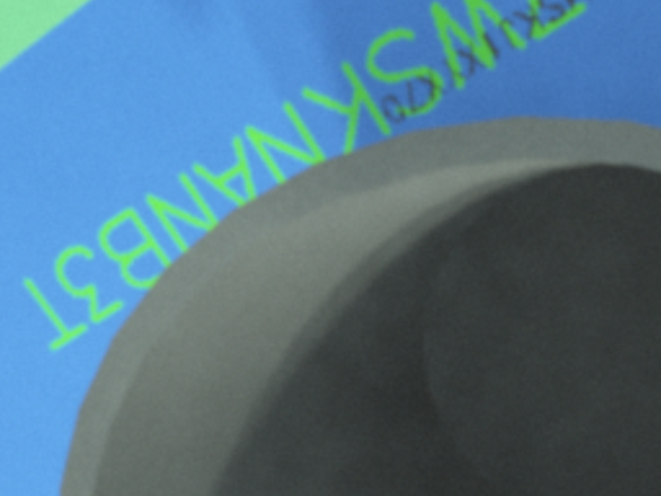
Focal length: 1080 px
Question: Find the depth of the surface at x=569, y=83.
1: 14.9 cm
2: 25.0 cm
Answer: 1: 14.9 cm

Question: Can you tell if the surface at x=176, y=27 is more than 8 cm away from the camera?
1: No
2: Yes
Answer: 2: Yes

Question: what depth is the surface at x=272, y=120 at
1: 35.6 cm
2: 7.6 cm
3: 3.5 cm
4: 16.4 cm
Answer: 4: 16.4 cm

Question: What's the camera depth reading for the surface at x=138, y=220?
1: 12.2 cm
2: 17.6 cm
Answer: 2: 17.6 cm

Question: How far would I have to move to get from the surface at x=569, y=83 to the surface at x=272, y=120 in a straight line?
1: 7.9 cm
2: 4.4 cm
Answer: 2: 4.4 cm

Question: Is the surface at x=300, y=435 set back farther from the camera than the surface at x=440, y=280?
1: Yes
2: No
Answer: 2: No

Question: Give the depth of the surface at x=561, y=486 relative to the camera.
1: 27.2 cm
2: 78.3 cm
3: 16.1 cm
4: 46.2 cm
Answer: 3: 16.1 cm

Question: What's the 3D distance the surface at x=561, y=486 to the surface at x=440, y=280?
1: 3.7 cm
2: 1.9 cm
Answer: 1: 3.7 cm

